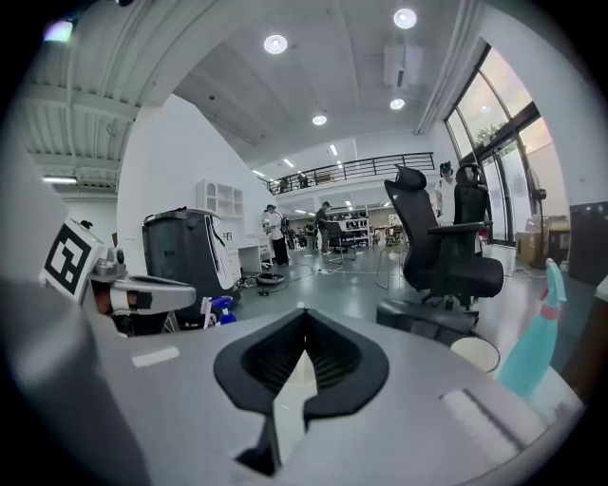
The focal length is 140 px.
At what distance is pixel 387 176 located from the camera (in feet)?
15.59

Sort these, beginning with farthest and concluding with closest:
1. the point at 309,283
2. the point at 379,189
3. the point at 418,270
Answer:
the point at 379,189, the point at 309,283, the point at 418,270

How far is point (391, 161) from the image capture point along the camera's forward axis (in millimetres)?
4768

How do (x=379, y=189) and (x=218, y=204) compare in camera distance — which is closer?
(x=218, y=204)

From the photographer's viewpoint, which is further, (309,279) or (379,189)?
(379,189)

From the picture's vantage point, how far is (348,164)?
5514mm

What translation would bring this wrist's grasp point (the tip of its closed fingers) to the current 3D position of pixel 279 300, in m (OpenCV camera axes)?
(-0.311, 0.655, 1.451)

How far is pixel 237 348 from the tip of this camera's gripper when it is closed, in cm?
5.8

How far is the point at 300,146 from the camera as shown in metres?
5.70

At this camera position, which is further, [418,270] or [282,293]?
[282,293]

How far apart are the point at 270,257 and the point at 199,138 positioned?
119.34 inches

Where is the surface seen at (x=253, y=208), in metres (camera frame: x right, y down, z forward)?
(-1.386, -0.788, 3.484)

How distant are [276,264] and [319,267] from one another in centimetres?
128.0

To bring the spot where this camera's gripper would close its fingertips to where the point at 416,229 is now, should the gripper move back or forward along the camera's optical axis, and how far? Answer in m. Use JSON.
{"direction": "forward", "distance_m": 0.597}

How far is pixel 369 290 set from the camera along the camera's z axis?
153.8cm

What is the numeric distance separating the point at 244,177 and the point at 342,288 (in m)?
3.36

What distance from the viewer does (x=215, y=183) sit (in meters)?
2.27

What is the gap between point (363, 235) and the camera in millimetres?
5624

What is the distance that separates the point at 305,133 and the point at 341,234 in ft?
16.48

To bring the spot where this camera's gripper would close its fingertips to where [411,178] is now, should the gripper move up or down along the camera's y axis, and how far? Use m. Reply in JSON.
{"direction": "up", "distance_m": 0.468}

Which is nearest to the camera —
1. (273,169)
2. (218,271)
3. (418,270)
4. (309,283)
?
(418,270)

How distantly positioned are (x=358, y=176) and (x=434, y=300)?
5456 mm

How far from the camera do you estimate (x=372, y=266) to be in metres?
2.55

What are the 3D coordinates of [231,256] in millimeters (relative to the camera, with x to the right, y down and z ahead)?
(-1263, 294, 2203)

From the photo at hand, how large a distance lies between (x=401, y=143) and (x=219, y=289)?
7.22 meters

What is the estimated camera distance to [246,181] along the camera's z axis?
333.8 cm

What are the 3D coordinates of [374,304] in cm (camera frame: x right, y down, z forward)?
(64.3, 62.3, 122.5)
